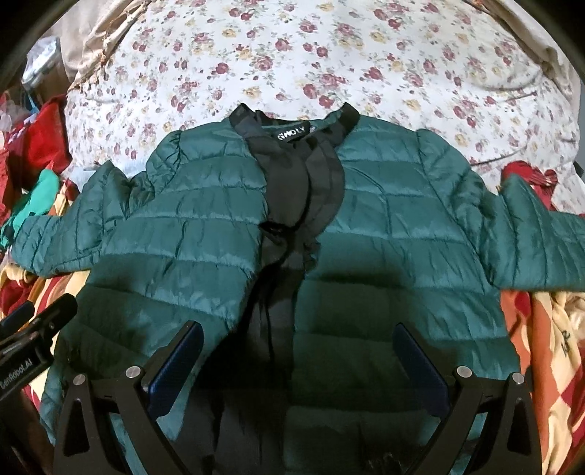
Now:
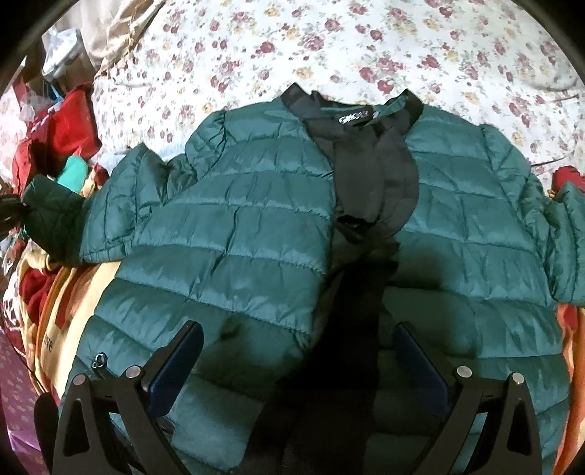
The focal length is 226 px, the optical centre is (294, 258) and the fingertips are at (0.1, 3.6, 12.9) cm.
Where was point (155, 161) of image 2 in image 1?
[120, 179]
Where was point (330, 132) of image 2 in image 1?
[268, 148]
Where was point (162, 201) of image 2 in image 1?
[125, 216]
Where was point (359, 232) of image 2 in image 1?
[283, 235]
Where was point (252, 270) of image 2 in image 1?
[194, 271]
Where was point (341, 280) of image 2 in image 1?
[264, 276]
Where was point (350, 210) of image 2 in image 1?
[277, 217]
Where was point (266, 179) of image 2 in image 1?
[210, 194]
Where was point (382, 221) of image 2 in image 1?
[306, 225]
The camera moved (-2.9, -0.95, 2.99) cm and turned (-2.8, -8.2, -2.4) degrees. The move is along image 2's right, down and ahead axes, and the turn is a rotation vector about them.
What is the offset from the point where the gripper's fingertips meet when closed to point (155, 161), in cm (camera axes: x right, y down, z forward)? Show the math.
In image 1: (120, 179)
Lens distortion: too large to triangulate
Estimated depth ≈ 23.3 cm
Right of the camera ≈ -18.1 cm
Down from the camera ≈ -12.7 cm
Offset = (right, down, depth) − fingertips = (-18.1, -12.7, 23.3) − (0.1, 3.6, 12.9) = (-18.2, -16.3, 10.4) cm
Would closing now pinch that exact spot? no
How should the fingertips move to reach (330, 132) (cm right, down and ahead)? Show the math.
In image 1: (268, 148)
Lens distortion: too large to triangulate
Estimated depth ≈ 21.1 cm
Right of the camera ≈ 3.8 cm
Down from the camera ≈ -13.5 cm
Offset = (right, down, depth) − fingertips = (3.8, -13.5, 21.1) − (0.1, 3.6, 12.9) = (3.7, -17.1, 8.2) cm
Would closing now pinch that exact spot? no
